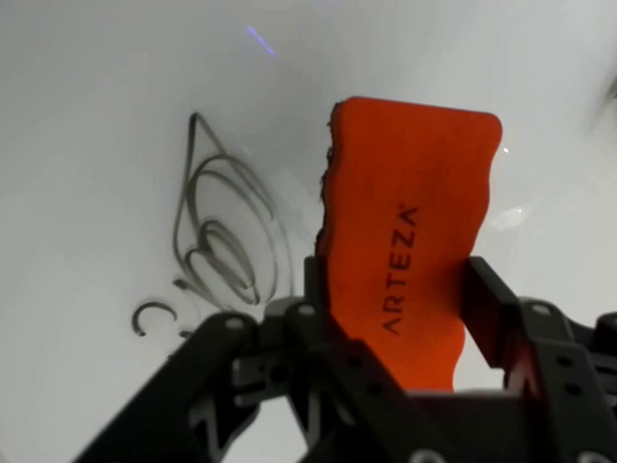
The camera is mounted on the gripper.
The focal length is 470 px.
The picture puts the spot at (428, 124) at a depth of 6 inches.
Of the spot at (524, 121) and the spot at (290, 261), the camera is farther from the spot at (290, 261).
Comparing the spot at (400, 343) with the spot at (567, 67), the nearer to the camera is the spot at (400, 343).
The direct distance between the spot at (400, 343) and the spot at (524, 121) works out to 6 inches.
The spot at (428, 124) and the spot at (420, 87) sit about 4 inches from each other.
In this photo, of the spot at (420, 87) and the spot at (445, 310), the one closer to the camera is the spot at (445, 310).
